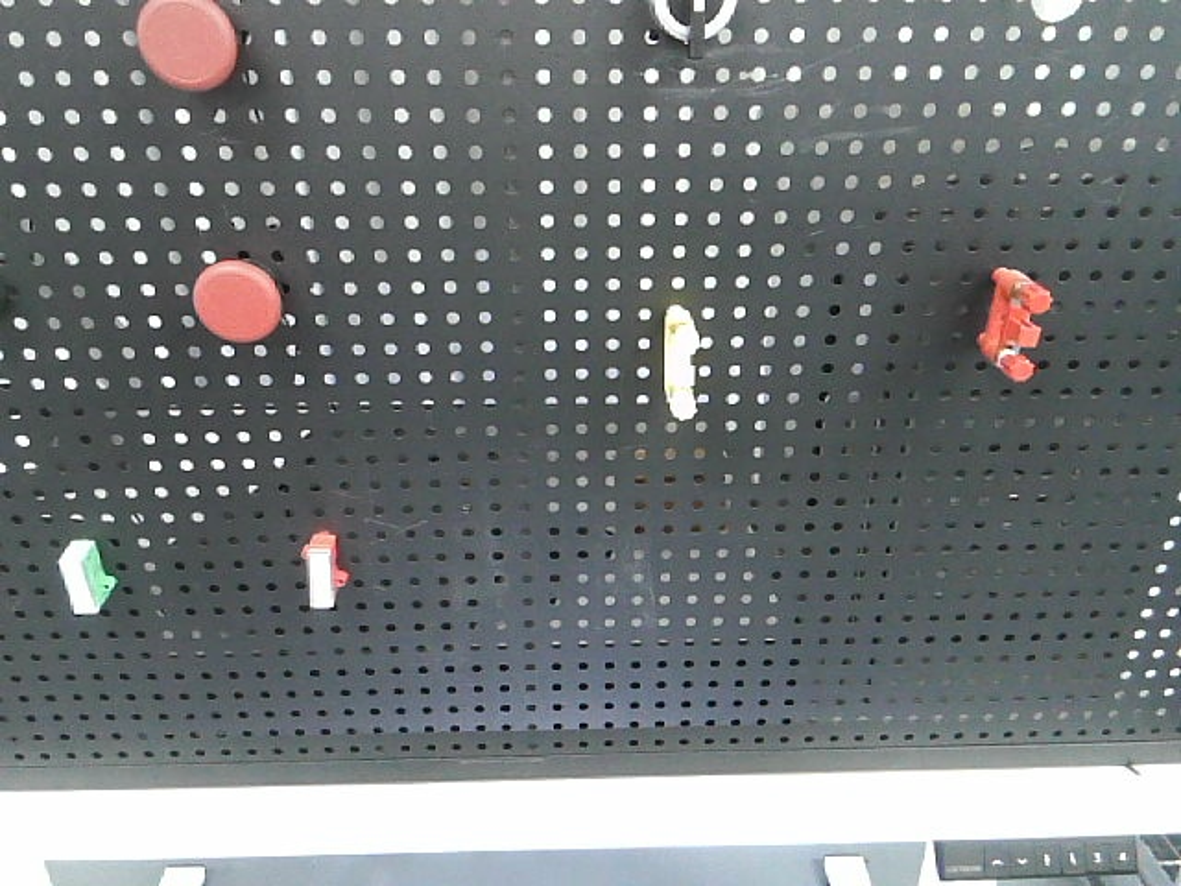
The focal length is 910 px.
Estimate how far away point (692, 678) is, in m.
0.550
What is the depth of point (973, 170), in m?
0.427
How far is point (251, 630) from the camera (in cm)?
52.7
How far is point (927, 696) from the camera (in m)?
0.564
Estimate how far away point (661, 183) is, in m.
0.421
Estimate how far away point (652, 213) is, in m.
0.427
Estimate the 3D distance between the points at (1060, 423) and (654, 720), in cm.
29.2
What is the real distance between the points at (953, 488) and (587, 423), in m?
0.207
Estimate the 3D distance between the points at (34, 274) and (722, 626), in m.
0.402
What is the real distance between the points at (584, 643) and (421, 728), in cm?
12.1
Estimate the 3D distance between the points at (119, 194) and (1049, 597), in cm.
54.0
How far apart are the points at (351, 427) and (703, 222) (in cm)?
20.5
